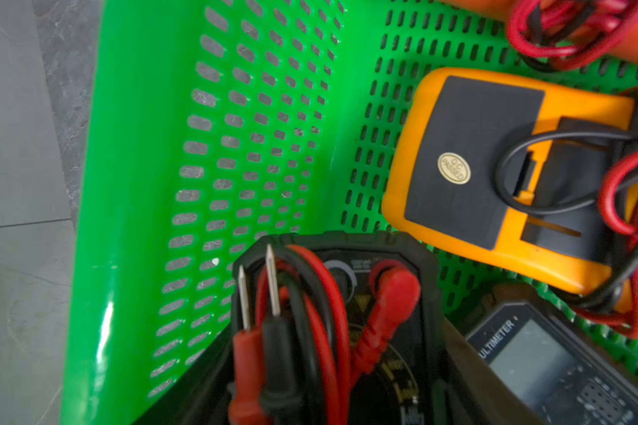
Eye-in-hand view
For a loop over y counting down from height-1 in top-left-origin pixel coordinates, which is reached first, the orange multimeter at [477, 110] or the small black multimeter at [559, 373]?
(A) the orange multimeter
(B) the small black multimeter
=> B
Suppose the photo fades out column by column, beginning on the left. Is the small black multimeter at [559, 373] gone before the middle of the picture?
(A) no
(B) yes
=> A
